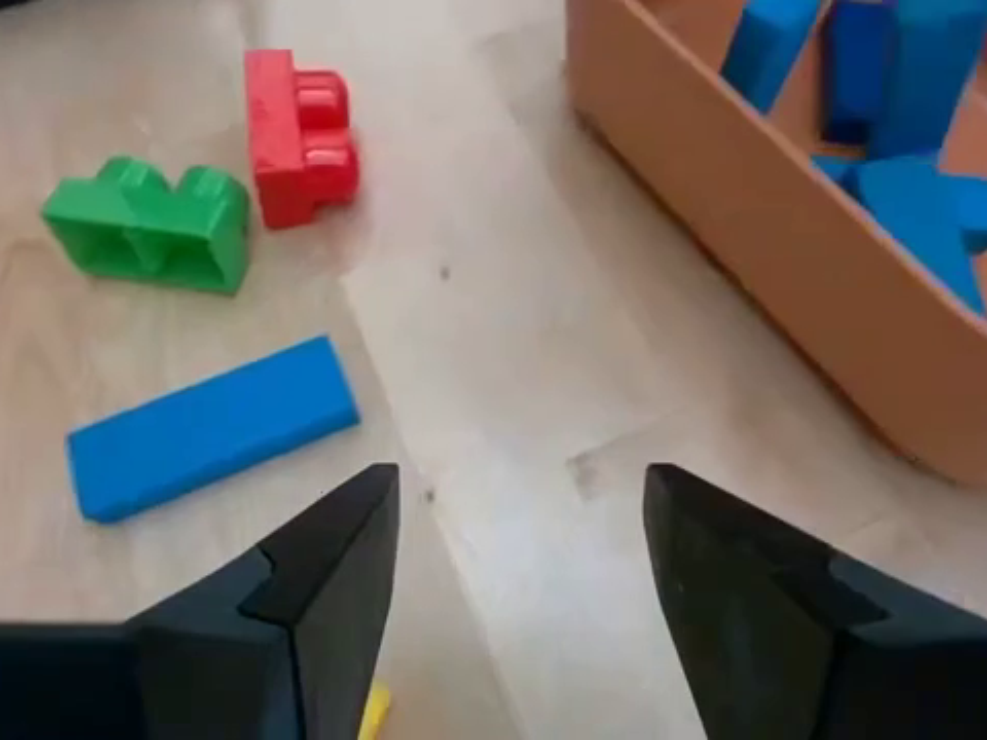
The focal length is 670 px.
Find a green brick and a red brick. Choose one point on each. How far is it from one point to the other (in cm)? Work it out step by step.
Green brick: pixel (151, 223), depth ≈ 22.4 cm
Red brick: pixel (297, 134), depth ≈ 24.0 cm
Difference across the image ≈ 5.8 cm
Depth difference = 24.0 - 22.4 = 1.6 cm
Distance = sqrt(difference across the image^2 + depth difference^2) = sqrt(5.8^2 + 1.6^2) = 6.0 cm
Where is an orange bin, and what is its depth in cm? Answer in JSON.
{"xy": [786, 290], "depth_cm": 21.4}
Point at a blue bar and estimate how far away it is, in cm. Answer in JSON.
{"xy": [210, 432], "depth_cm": 21.1}
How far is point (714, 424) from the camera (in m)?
0.224
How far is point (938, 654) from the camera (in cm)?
4.8
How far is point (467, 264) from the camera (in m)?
0.252
